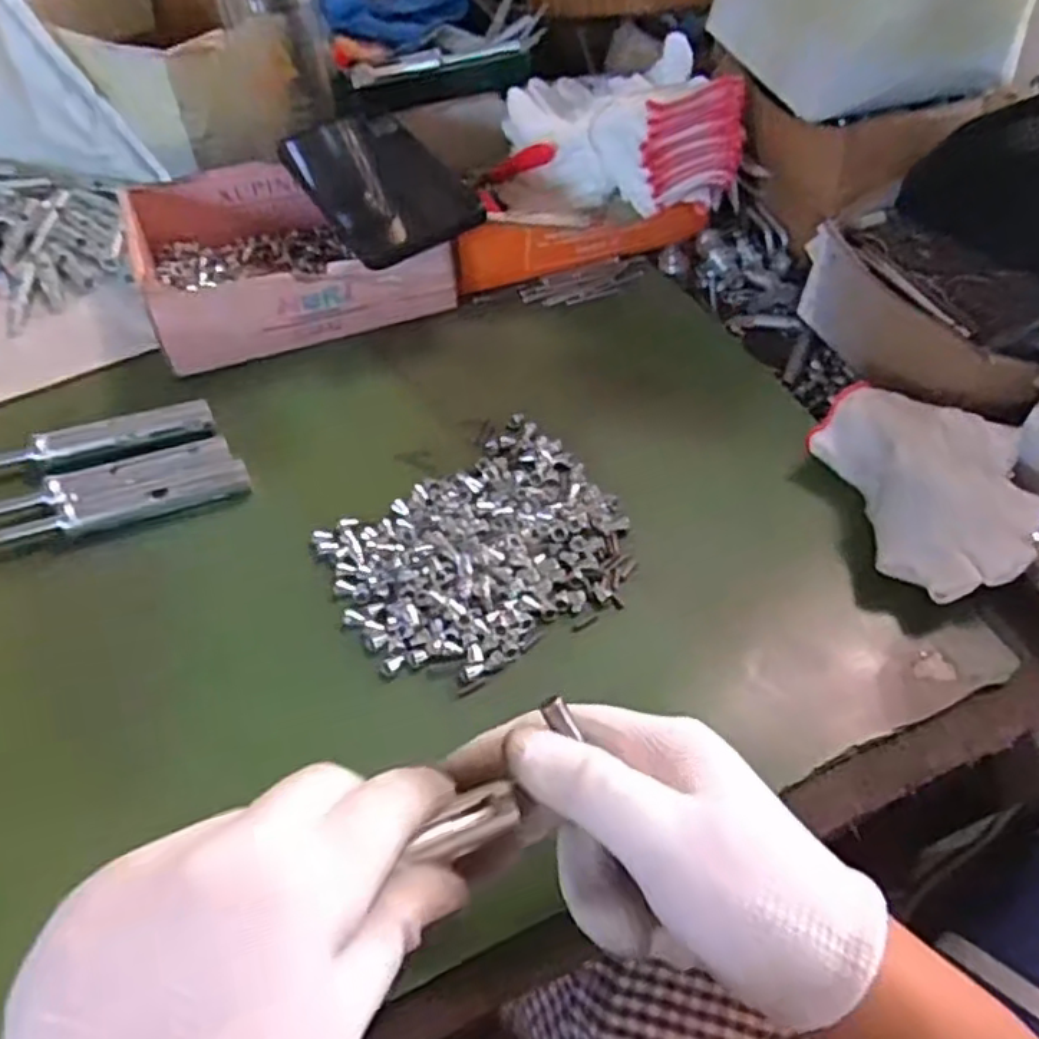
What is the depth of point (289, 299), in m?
0.48
